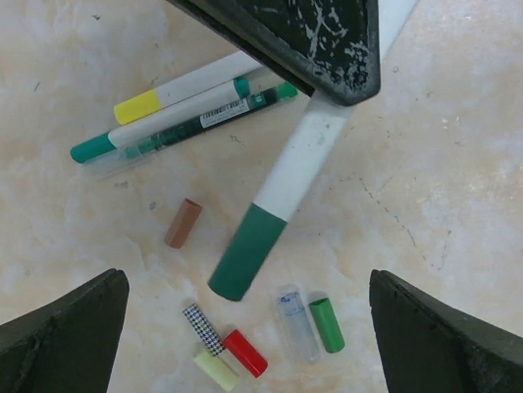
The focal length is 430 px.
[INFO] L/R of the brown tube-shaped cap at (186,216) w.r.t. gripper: left
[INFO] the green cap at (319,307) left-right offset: right 4.1 cm
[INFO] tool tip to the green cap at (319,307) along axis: 4.2 cm
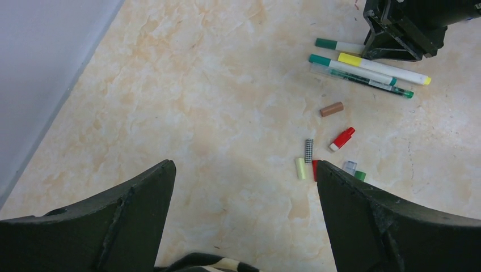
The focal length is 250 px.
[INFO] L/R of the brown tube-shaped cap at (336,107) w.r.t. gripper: right
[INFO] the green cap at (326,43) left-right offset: right 12.2 cm
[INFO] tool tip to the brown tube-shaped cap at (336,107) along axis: 17.1 cm
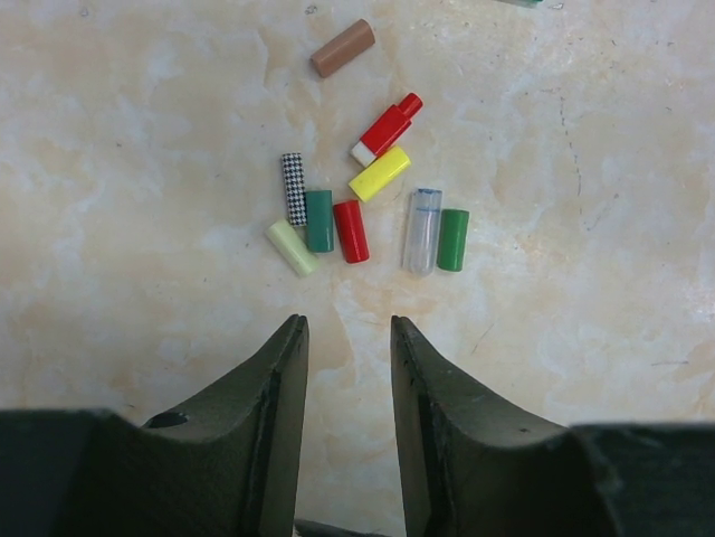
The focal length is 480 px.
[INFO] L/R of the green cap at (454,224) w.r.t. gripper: right
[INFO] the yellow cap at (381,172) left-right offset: right 1.6 cm
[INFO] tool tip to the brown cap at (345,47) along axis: 14.2 cm
